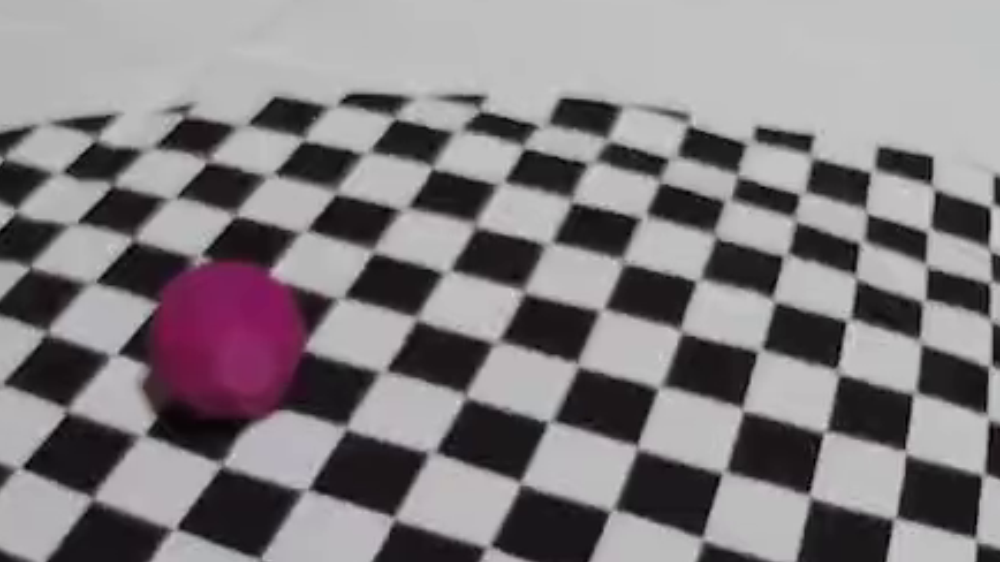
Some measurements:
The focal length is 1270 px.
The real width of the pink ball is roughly 1.3 inches.
